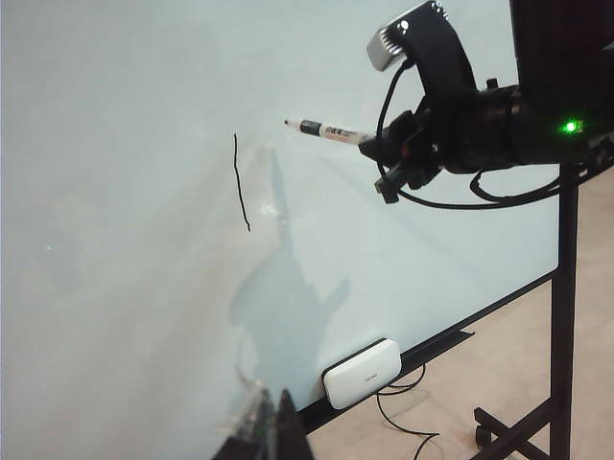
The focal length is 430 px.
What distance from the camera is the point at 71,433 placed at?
486 mm

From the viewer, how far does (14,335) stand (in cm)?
43.7

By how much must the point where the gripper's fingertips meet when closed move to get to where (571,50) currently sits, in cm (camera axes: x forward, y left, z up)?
(15.1, -15.3, 14.0)

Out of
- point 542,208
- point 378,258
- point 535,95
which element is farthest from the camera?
point 542,208

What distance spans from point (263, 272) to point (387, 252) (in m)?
0.199

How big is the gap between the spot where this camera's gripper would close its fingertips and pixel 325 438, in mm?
1517

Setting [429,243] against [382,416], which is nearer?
[429,243]

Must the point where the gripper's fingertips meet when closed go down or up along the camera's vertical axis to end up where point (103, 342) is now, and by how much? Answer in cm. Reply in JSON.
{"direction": "down", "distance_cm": 8.5}

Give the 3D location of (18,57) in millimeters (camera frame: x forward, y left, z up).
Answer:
(389, 265, 155)

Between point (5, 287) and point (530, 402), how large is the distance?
4.947 feet

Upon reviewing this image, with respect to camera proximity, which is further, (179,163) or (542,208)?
(542,208)

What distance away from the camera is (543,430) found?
1313 millimetres

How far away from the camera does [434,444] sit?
53.36 inches

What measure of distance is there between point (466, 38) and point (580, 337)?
147.7 cm

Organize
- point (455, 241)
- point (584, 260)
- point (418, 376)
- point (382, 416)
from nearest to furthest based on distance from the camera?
point (455, 241)
point (382, 416)
point (418, 376)
point (584, 260)

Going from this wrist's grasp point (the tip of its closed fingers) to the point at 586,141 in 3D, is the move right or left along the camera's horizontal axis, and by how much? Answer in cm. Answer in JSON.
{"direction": "right", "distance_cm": 16.9}

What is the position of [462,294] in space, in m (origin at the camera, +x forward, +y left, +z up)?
(0.756, -0.256, -0.110)

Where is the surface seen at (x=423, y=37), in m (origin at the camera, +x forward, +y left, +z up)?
(0.316, -0.078, 0.140)

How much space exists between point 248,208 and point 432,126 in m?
0.265

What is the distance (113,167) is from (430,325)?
0.540m

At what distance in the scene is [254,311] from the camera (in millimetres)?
564

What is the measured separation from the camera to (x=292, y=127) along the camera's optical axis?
53.3cm

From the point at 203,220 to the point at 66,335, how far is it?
0.186 metres

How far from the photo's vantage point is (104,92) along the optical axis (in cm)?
42.9

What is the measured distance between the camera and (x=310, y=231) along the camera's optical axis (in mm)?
578

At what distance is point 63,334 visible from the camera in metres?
0.460

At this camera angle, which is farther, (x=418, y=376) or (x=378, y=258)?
(x=418, y=376)
